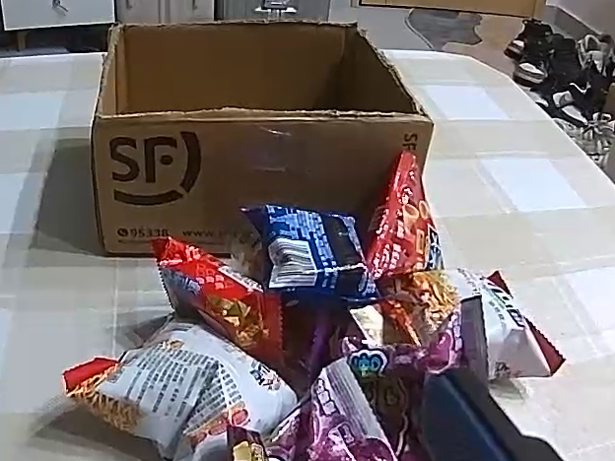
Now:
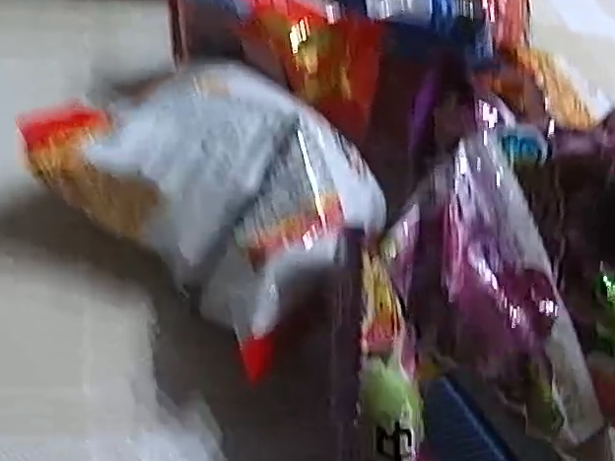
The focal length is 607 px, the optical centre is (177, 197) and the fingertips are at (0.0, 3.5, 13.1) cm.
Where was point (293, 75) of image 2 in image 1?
[228, 328]
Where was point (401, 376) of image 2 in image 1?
out of view
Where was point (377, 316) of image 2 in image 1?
out of view
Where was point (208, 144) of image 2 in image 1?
[166, 381]
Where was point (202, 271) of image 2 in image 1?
[170, 450]
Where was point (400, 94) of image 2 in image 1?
[306, 329]
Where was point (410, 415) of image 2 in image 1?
out of view
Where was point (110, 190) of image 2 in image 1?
[114, 407]
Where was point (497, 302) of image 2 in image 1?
out of view
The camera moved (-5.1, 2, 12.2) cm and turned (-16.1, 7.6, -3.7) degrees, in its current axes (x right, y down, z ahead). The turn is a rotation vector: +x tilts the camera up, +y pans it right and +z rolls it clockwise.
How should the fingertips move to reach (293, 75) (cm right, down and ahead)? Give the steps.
In image 1: (228, 328)
Lens distortion: small
Without the rotation = (228, 328) rotated by (16.1, -7.6, 3.7) degrees = (144, 156)
Disparity in x = 144 - 293 = -149 px
Pixels from centre = 144 - 177 = -33 px
Depth = (focal length · move right - pixels from centre · move ahead) / disparity = (607 · (-5.1) - (-33) · 12.2) / (-149) = (-3095.7 - (-402.6)) / (-149) = -2693.1 / (-149) = 18.1 cm
Right of the camera ≈ 3.6 cm
Down from the camera ≈ -3.8 cm
Offset = (right, down, depth) - fingertips = (3.6, -3.8, 18.1) - (0.0, 3.5, 13.1) = (3.6, -7.3, 5.0) cm
Would the fingertips close on that exact spot? no
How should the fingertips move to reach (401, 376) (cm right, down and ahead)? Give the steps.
In image 1: out of view, so can't triangulate
Depth ≈ 11.9 cm
Right of the camera ≈ 4.8 cm
Down from the camera ≈ 3.8 cm
Offset = (right, down, depth) - fingertips = (4.8, 3.8, 11.9) - (0.0, 3.5, 13.1) = (4.8, 0.3, -1.2) cm
Would the fingertips close on that exact spot? maybe
